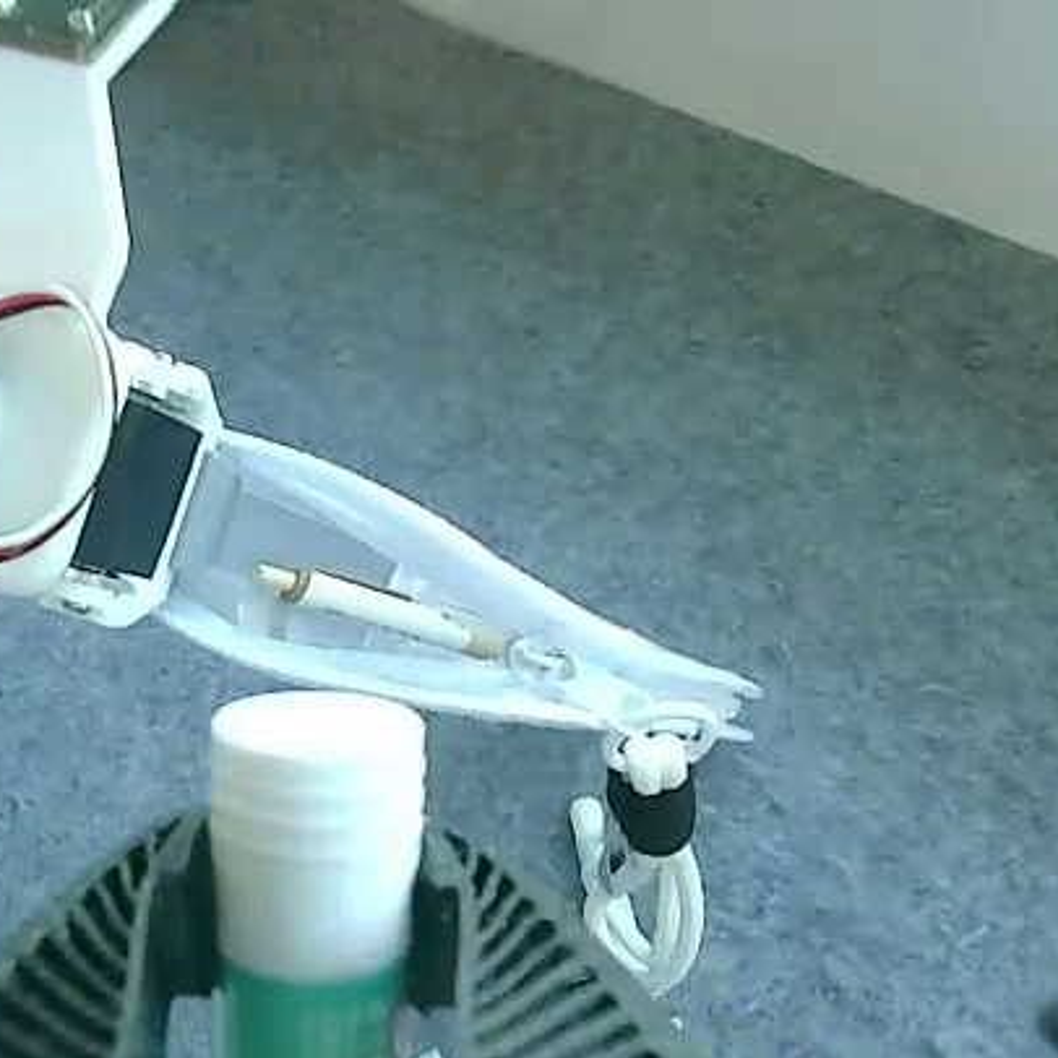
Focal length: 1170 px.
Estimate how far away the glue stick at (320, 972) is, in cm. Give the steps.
Actual span ~ 1.8 cm
Edge pixels: (222, 972), (402, 972)
Apparent span = 402 - 222 = 180 px
Depth = focal length * actual span / apparent span = 1170 * 1.8 / 180 = 11.7 cm
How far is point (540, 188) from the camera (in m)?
0.58
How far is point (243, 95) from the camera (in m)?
0.67
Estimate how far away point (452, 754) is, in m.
0.42
